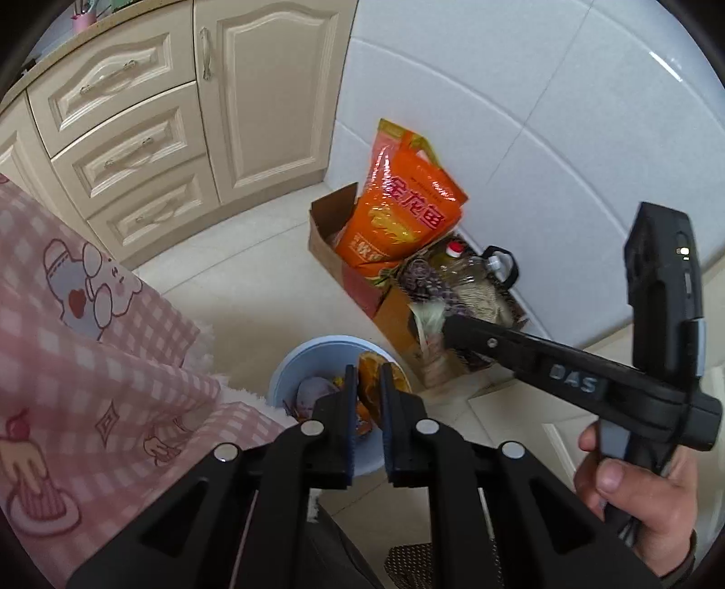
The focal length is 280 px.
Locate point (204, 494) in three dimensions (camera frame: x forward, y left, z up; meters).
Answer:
(0.050, 0.041, -0.048)

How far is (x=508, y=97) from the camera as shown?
13.54 inches

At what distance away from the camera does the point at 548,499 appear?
0.146ft

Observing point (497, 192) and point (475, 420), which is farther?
point (475, 420)

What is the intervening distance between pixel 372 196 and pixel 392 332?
0.350 meters

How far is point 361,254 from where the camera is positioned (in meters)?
0.713

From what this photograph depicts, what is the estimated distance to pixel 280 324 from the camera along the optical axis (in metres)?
0.750

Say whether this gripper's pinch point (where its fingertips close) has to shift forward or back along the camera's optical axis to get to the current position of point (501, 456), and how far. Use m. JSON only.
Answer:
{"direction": "back", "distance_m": 0.069}

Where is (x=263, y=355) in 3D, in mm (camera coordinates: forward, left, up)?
(703, 273, -140)

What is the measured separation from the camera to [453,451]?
6.4 centimetres

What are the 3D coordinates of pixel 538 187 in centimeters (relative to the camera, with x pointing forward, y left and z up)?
(40.5, -31.5, 21.0)

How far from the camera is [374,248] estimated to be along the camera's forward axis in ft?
2.253

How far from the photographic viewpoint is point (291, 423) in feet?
0.931

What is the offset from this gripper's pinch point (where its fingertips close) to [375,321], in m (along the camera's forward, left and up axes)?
(0.655, -0.028, -0.016)

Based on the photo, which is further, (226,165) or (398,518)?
(226,165)

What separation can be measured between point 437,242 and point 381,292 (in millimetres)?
174

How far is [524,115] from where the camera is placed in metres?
0.343

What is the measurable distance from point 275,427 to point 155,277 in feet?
2.560

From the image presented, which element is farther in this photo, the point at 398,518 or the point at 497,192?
the point at 398,518

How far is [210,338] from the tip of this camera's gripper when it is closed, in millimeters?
303

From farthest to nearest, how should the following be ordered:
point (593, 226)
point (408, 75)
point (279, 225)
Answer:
point (279, 225)
point (408, 75)
point (593, 226)

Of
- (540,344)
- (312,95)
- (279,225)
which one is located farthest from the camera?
(279,225)

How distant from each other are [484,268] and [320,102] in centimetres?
65.4

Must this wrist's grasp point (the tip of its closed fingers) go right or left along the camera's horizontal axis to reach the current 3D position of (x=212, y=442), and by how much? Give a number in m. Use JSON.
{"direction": "left", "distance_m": 0.106}

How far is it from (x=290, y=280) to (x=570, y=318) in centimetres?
74.5

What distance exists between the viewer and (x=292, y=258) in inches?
33.27

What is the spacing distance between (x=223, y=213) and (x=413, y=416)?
3.087 ft
